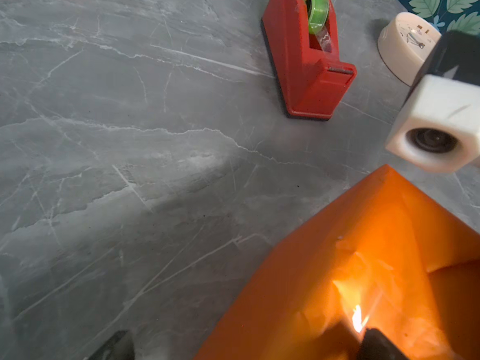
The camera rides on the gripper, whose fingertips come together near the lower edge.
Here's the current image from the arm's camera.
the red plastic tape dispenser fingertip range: 28.2 cm
